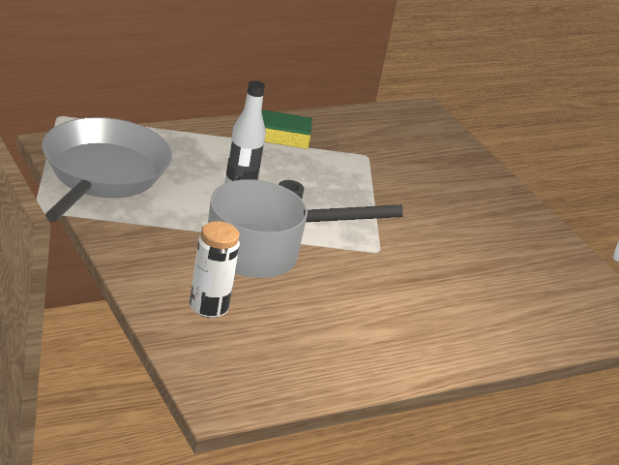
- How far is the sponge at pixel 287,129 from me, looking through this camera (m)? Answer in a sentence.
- Relative to the camera, the sponge at pixel 287,129 sits at a depth of 2.86 m.
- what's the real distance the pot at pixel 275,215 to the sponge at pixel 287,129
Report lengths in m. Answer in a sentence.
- The straight-line distance between the pot at pixel 275,215 and the sponge at pixel 287,129 is 0.32 m.
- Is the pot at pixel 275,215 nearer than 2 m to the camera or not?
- No
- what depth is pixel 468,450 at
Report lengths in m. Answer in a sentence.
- Pixel 468,450 sits 3.15 m from the camera.
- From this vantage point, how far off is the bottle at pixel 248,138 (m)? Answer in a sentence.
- The distance between the lens and the bottle at pixel 248,138 is 2.60 m.
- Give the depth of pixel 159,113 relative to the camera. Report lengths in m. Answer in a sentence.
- In camera coordinates, pixel 159,113 has a depth of 3.17 m.
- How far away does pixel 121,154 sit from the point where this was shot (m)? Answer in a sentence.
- The z-distance from the camera to pixel 121,154 is 2.74 m.
